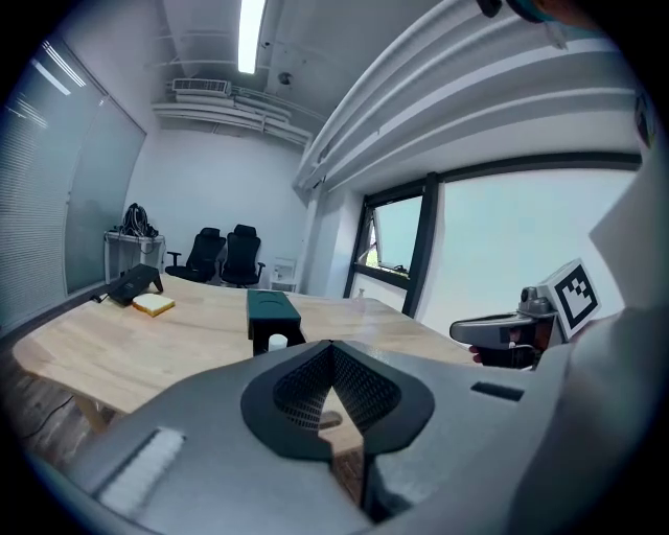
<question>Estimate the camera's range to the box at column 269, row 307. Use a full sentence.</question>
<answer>The distance between the camera and the box at column 269, row 307 comes out to 0.47 m.</answer>
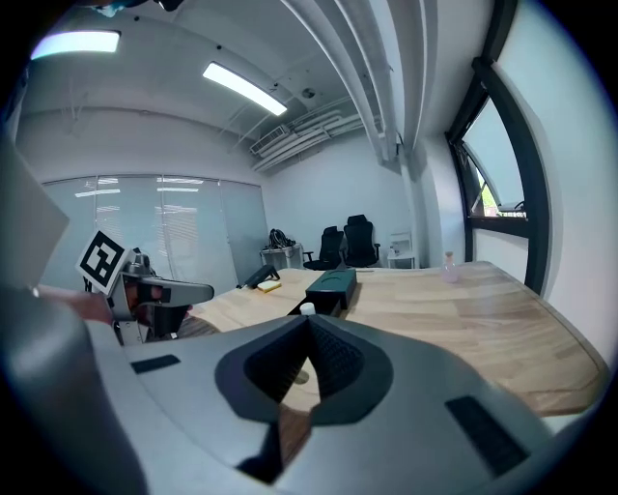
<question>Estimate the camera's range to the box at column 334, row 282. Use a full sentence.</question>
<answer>The distance between the camera and the box at column 334, row 282 comes out to 0.55 m.</answer>
